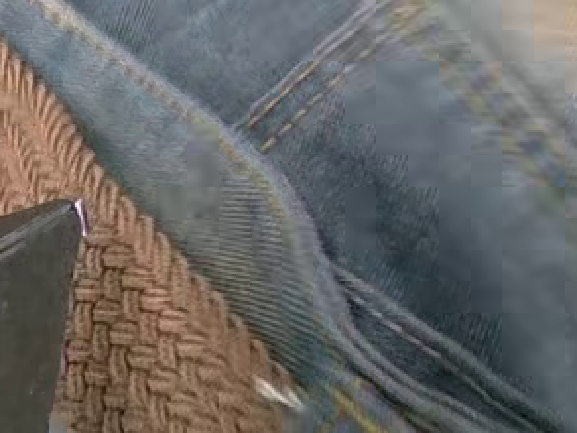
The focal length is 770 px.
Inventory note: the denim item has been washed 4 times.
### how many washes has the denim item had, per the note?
4 washes

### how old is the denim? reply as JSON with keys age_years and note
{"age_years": null, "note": "can't tell the age from the photo"}

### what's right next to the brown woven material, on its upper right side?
blue denim fabric

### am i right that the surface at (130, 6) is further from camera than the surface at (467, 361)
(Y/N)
Y

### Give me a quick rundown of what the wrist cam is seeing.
Close-up of blue denim with stitched seams, filling most of the frame. A brown woven surface sits at the lower left, with a dark, pointed gripper finger in front of it at the left edge.

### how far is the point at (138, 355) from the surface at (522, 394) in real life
About 5.3cm

